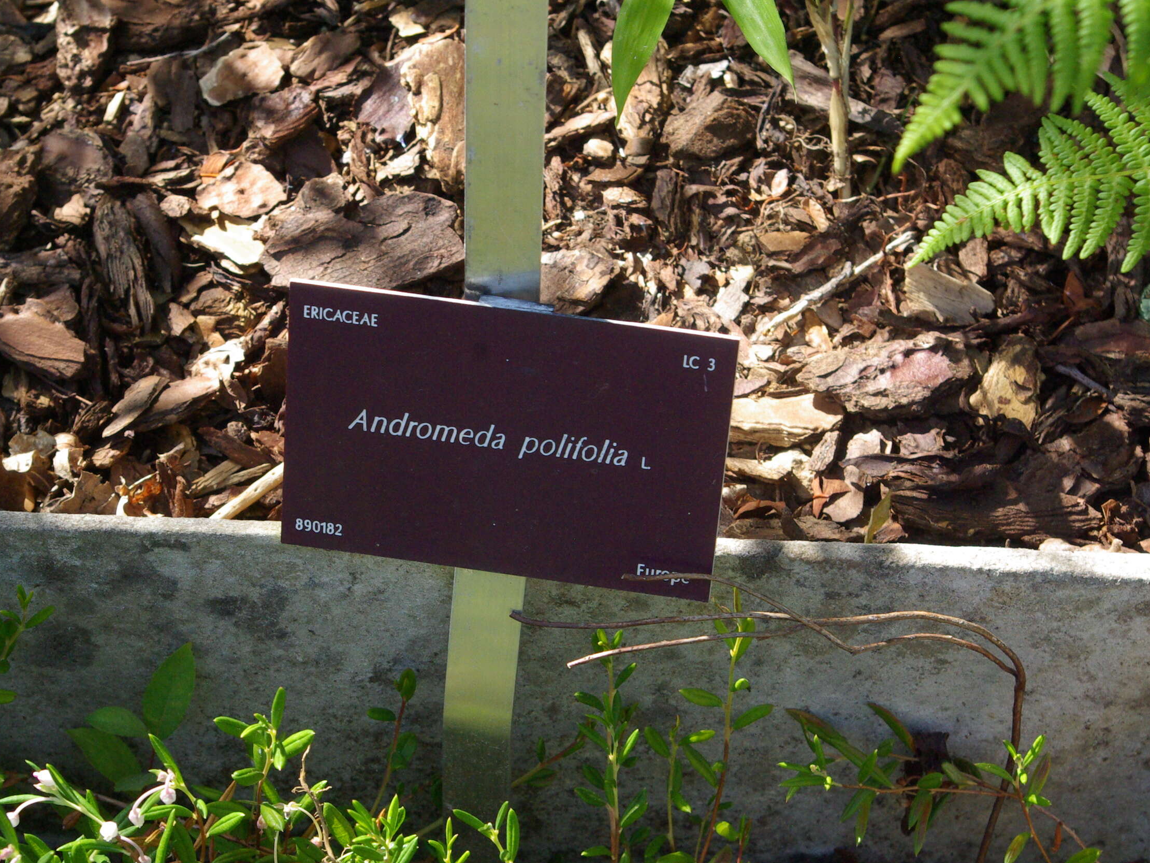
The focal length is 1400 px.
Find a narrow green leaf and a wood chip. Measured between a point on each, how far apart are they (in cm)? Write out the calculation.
Narrow green leaf: pixel (170, 693), depth ≈ 32.4 cm
Wood chip: pixel (368, 242), depth ≈ 42.8 cm
Offset in the image plane ≈ 12.5 cm
Depth offset = 42.8 − 32.4 = 10.4 cm
Distance = √(offset in the image plane² + depth offset²) = √(12.5² + 10.4²) = 16.3 cm
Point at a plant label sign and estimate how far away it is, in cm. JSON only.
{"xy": [504, 437], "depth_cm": 29.8}
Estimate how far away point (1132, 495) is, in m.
0.39
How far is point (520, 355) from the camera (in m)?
0.29
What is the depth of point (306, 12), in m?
0.49
